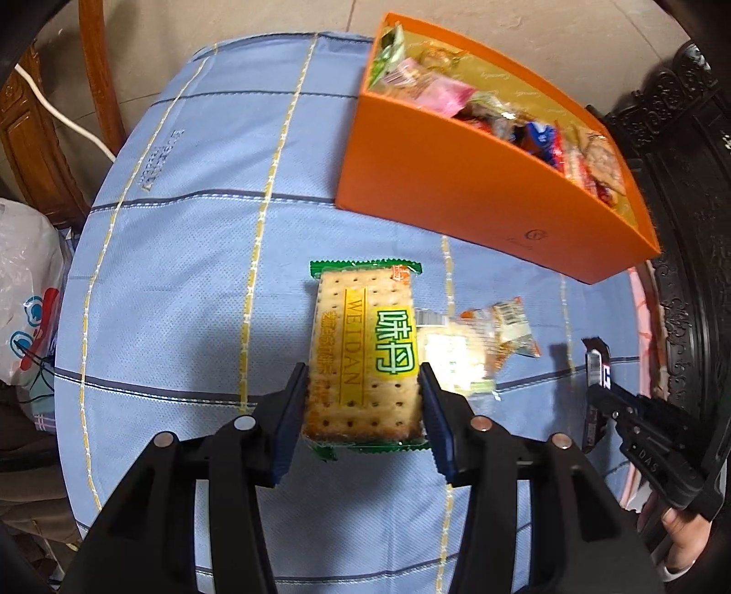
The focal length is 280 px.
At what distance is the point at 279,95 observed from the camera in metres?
0.246

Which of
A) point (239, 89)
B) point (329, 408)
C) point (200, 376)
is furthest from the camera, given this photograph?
point (239, 89)

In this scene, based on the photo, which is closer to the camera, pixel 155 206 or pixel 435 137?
pixel 435 137

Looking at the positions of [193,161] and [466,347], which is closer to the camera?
[466,347]

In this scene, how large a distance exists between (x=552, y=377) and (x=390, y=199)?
23.2cm

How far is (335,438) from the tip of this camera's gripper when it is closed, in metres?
0.038

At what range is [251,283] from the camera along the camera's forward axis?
7.64 inches

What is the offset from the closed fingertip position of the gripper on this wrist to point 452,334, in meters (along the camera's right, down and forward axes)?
(0.060, -0.013, 0.050)

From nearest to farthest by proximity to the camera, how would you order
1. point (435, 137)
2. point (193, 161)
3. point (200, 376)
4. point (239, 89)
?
point (435, 137)
point (200, 376)
point (193, 161)
point (239, 89)

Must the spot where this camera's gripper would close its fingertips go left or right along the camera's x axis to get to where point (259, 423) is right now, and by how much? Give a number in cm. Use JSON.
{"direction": "left", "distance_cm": 3.1}

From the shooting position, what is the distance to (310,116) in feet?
0.802

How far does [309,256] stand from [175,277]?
108mm

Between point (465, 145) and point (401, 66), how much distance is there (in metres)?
0.137

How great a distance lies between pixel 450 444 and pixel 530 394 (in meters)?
0.206

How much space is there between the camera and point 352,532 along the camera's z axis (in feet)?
0.533

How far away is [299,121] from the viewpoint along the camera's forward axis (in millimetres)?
240

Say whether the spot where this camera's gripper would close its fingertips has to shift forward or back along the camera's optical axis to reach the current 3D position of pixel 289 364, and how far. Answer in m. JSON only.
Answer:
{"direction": "forward", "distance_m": 0.056}

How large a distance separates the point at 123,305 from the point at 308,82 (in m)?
0.309

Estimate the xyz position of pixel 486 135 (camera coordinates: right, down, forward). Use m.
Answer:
(0.069, -0.092, 0.124)

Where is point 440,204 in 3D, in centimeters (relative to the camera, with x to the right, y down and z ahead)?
(5.8, -7.2, 19.4)

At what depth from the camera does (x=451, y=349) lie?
177mm

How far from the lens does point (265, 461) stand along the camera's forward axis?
64mm

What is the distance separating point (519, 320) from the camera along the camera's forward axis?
20.6cm

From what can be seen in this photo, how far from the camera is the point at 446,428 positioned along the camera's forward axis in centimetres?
7.6

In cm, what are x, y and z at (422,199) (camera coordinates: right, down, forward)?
(4.4, -7.4, 19.3)

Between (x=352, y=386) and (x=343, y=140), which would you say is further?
(x=343, y=140)

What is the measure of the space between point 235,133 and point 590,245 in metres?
0.358
